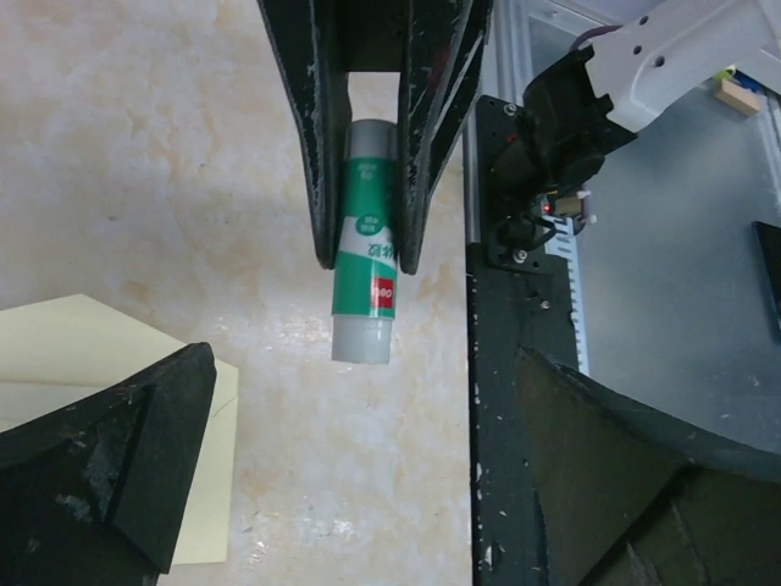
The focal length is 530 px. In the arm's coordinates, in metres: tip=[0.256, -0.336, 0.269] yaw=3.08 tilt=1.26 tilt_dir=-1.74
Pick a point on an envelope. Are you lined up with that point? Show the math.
Envelope: pixel (61, 347)
Spot straight below the gripper: (356, 364)
Error right in the image ≈ -0.124 m
Error up in the image ≈ 0.056 m
Image right, in the arm's axes = (cos(yaw), sin(yaw)) = (cos(3.08), sin(3.08)) = (-0.998, 0.062)
Image up, in the arm's axes = (-sin(yaw), cos(yaw)) = (-0.062, -0.998)
Move = error right · image right + error up · image up = -0.124 · (-0.998, 0.062) + 0.056 · (-0.062, -0.998) = (0.120, -0.064) m
Target = tip + move = (0.256, -0.336) + (0.120, -0.064) = (0.376, -0.400) m
Distance to move = √(0.120² + (-0.064)²) = 0.136 m
Lined up (within 0.02 m)? 0.136 ≥ 0.02, so no
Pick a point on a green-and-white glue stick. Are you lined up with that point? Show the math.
Green-and-white glue stick: pixel (367, 255)
Spot straight below the gripper: (356, 364)
Error right in the image ≈ 0.000 m
Error up in the image ≈ 0.031 m
Image right, in the arm's axes = (cos(yaw), sin(yaw)) = (cos(3.08), sin(3.08)) = (-0.998, 0.062)
Image up, in the arm's axes = (-sin(yaw), cos(yaw)) = (-0.062, -0.998)
Move = error right · image right + error up · image up = 0.000 · (-0.998, 0.062) + 0.031 · (-0.062, -0.998) = (-0.002, -0.031) m
Target = tip + move = (0.256, -0.336) + (-0.002, -0.031) = (0.254, -0.367) m
Distance to move = √((-0.002)² + (-0.031)²) = 0.031 m
Lined up (within 0.02 m)? 0.031 ≥ 0.02, so no
